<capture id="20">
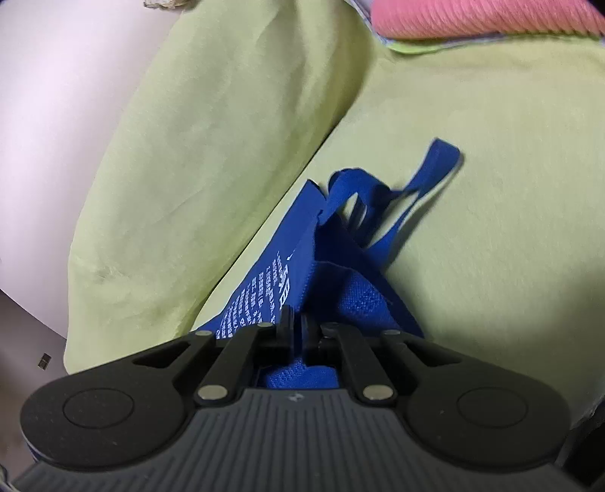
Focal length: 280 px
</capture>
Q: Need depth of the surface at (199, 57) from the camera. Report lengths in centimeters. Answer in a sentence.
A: From the look of it, the surface at (199, 57) is 42.3 cm from the camera.
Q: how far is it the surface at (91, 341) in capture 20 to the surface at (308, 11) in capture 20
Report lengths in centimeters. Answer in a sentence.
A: In the real scene, the surface at (91, 341) in capture 20 and the surface at (308, 11) in capture 20 are separated by 116.7 cm, point to point.
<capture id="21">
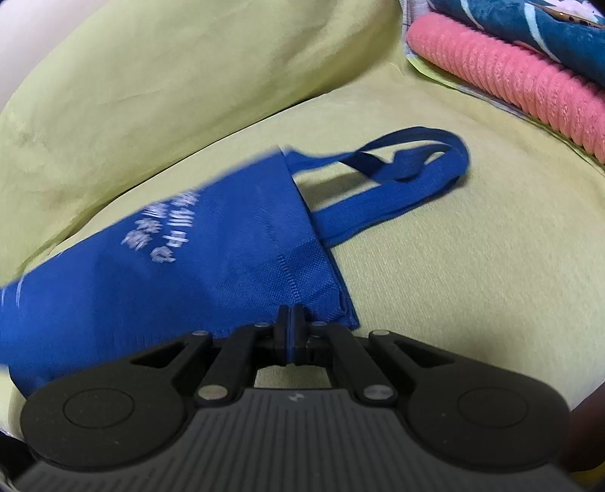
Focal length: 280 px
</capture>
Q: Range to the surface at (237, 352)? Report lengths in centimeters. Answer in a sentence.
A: The z-distance from the camera to the surface at (237, 352) is 7.4 cm.
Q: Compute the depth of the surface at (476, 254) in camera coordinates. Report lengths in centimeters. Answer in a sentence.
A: The depth of the surface at (476, 254) is 15.3 cm.
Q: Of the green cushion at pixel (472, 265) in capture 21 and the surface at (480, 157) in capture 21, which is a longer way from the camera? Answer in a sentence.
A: Of the green cushion at pixel (472, 265) in capture 21 and the surface at (480, 157) in capture 21, the more distant from the viewpoint is the surface at (480, 157) in capture 21.
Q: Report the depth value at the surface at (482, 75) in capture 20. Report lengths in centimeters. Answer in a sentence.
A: Measured from the camera, the surface at (482, 75) in capture 20 is 20.4 cm away.
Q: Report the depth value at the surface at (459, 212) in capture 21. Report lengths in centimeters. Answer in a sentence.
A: From the lens, the surface at (459, 212) in capture 21 is about 18.0 cm away.
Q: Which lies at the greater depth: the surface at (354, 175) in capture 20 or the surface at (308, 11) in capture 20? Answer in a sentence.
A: For the surface at (354, 175) in capture 20 versus the surface at (308, 11) in capture 20, the deeper object is the surface at (308, 11) in capture 20.
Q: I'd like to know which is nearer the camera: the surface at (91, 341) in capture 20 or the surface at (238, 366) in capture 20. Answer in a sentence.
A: Out of the surface at (91, 341) in capture 20 and the surface at (238, 366) in capture 20, closest to the camera is the surface at (238, 366) in capture 20.
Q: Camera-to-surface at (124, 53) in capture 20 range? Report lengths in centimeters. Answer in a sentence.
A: The camera depth at the surface at (124, 53) in capture 20 is 61.6 cm.
